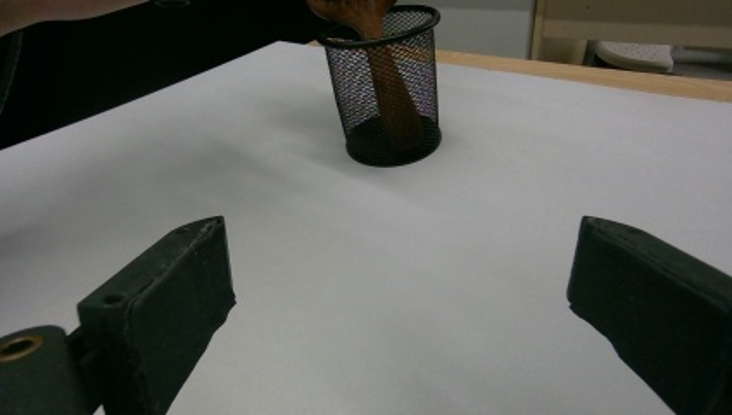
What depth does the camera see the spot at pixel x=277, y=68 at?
That's 54.7cm.
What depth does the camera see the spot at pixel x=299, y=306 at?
That's 20.7cm.
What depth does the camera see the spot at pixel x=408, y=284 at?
That's 20.8cm.
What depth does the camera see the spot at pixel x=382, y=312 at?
That's 19.7cm.
